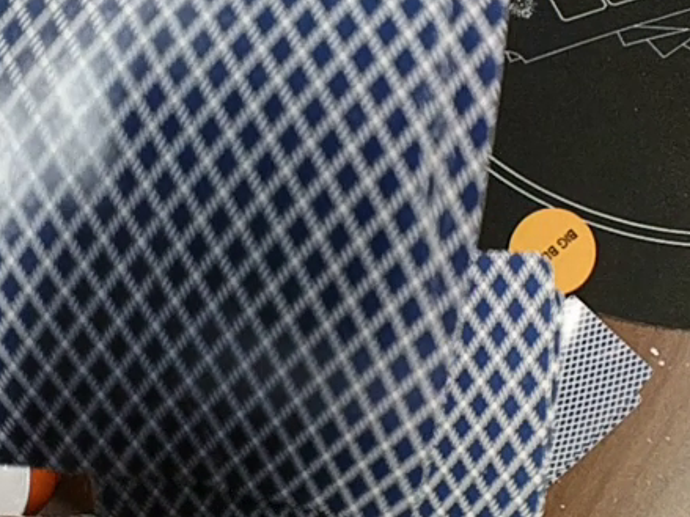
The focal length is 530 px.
sensor-to-point (552,128) distance	291 mm
point (245,132) depth estimate	50 mm
distance camera to point (201,514)	58 mm
point (381,209) camera distance	54 mm
